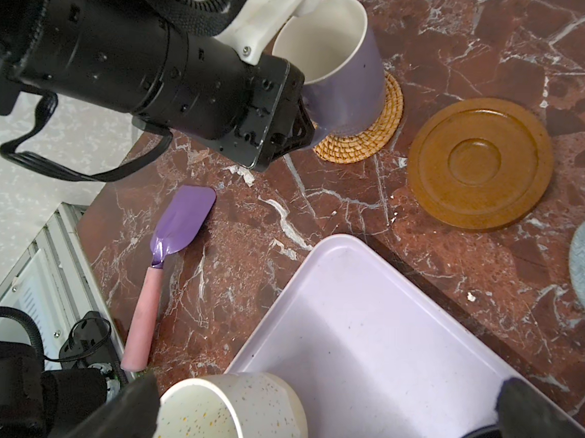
How much space is there between your fingertips and the purple scoop located at <191, 205>?
[a] 35.5 cm
[b] 56.8 cm
[a] 35.5 cm
How much space is there between your fingertips and the tray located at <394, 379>?
[a] 19.7 cm
[b] 4.3 cm
[c] 42.3 cm
[d] 9.2 cm
[a] 19.7 cm
How much space is there between your fingertips and the rattan coaster located at <343, 150>?
[a] 19.2 cm
[b] 54.3 cm
[c] 27.2 cm
[d] 38.4 cm
[c] 27.2 cm
